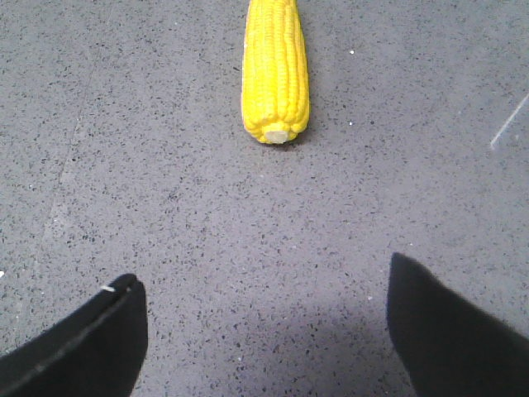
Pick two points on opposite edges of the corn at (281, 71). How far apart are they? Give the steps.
Real size ≈ 5.0 cm
Edges: (242, 71), (307, 71)
Apparent size = 307 − 242 = 65 px
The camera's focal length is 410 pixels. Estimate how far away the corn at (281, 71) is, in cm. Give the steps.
Distance = focal length × real size ÷ apparent size = 410 × 5.0 ÷ 65 = 31.5 cm
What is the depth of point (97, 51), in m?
0.369
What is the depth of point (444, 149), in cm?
32.3
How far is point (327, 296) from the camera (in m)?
0.264
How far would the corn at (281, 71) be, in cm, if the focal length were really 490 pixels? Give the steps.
Distance = focal length × real size ÷ apparent size = 490 × 5.0 ÷ 65 = 37.7 cm
